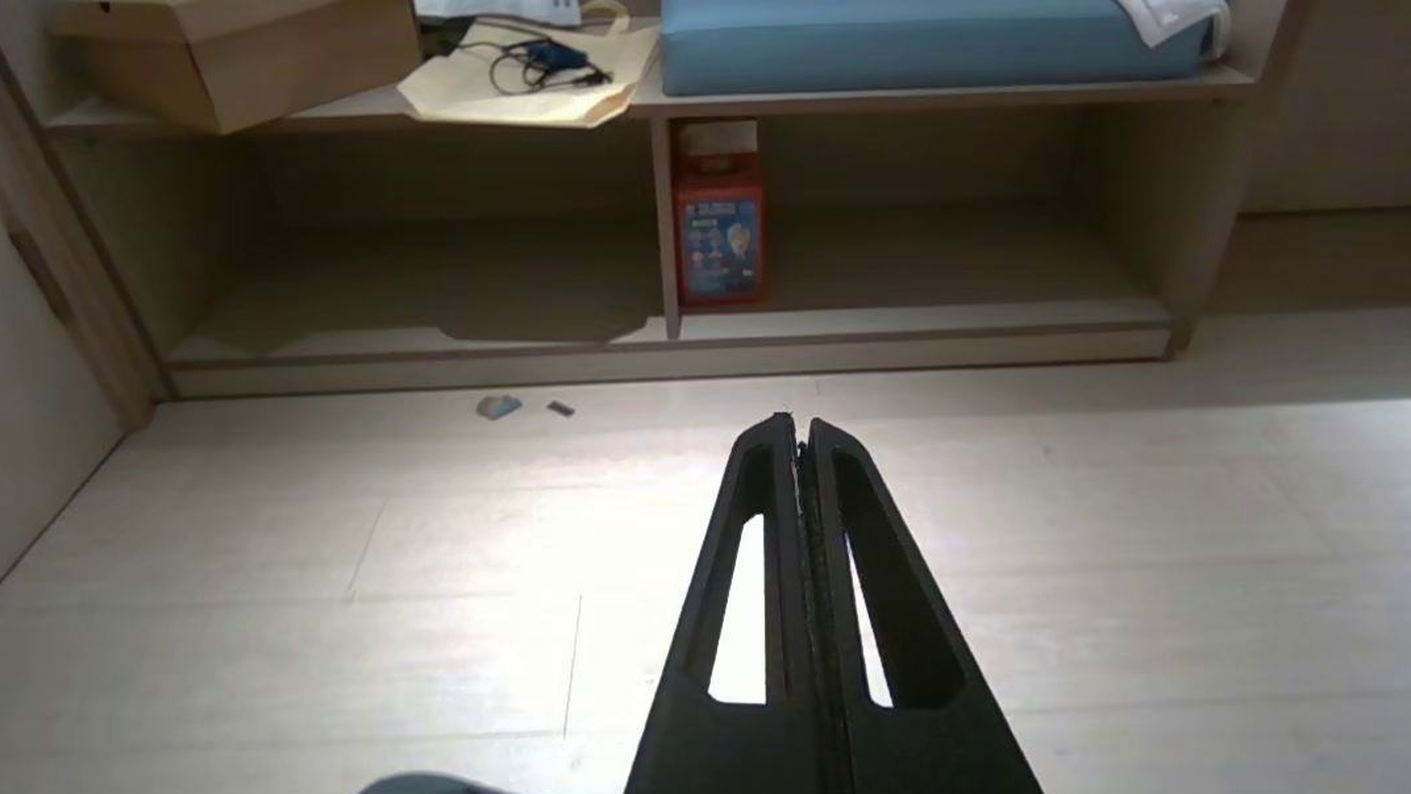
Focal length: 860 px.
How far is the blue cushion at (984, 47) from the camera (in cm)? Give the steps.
Physical span ≈ 68.8 cm
Endpoints: (662, 47), (1201, 47)
Apparent span = 1201 - 662 = 539 px
Depth = focal length * physical span / apparent span = 860 * 68.8 / 539 = 109.8 cm
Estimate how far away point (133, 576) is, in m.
1.035
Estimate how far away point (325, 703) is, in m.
0.909
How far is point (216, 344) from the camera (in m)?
1.299
